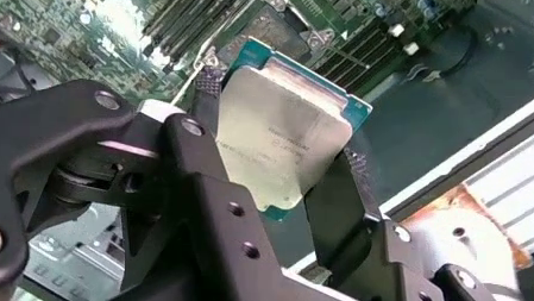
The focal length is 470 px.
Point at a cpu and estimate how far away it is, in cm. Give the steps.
Position in the image: (281, 144)
Endpoints: (219, 100), (328, 166)
Size in pixels = sqrt((328 - 219)^2 + (166 - 100)^2) = 127 px
Actual size: about 4.1 cm
Distance from the camera = focal length * actual size / size in pixels = 470 * 4.1 / 127 = 15.2 cm
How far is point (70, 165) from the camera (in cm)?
9.9
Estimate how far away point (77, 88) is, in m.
0.104
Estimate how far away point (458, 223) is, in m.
0.475
